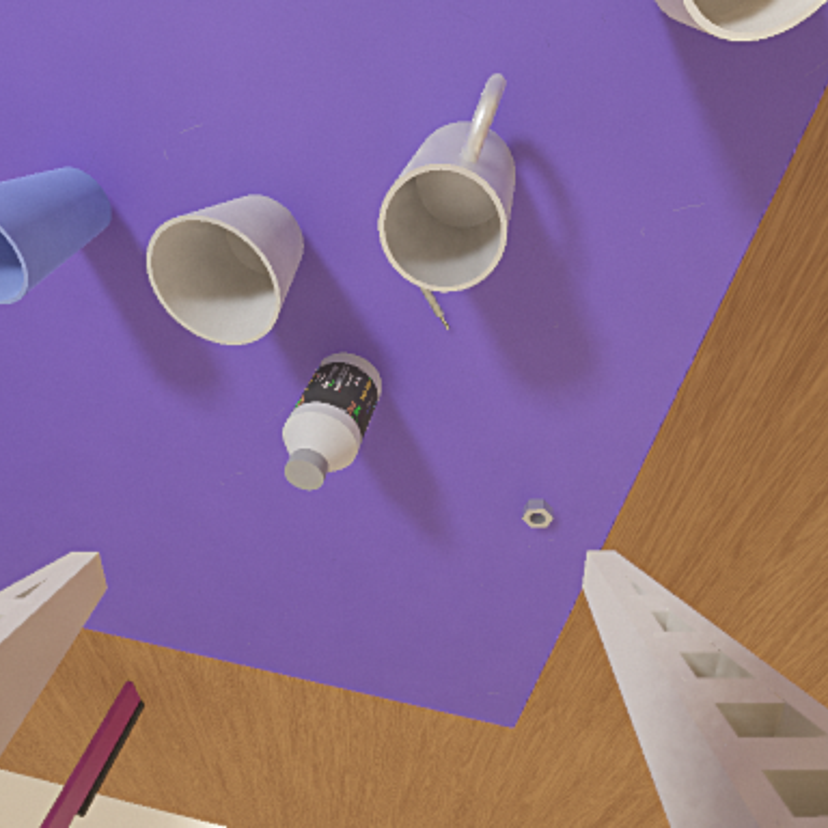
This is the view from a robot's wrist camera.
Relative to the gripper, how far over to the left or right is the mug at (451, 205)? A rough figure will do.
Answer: Right by 4 cm.
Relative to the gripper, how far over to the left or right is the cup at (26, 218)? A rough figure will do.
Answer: Left by 24 cm.
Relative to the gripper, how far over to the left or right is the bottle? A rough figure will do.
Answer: Left by 5 cm.
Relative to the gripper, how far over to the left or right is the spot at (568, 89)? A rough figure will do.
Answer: Right by 11 cm.
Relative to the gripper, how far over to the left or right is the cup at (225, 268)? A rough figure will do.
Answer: Left by 13 cm.
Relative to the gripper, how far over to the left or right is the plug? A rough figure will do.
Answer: Right by 3 cm.
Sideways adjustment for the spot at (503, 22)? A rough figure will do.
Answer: Right by 7 cm.
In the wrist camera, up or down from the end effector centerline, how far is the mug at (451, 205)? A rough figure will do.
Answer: Up by 5 cm.
